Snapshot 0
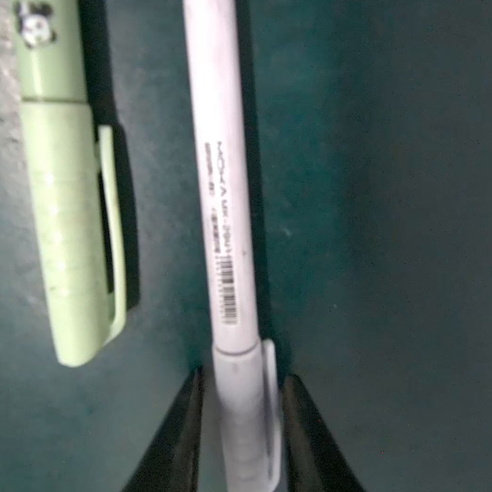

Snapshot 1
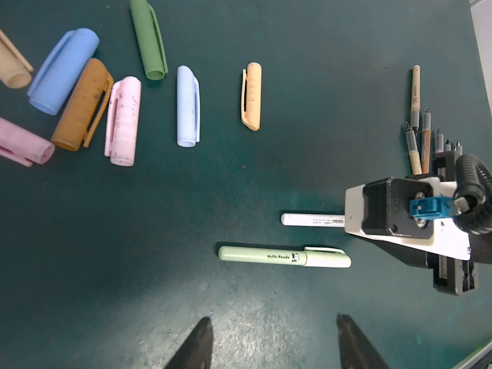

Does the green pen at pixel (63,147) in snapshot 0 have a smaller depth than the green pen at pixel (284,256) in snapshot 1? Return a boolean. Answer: true
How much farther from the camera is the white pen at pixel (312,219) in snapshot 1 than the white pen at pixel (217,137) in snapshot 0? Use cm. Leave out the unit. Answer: 16.0
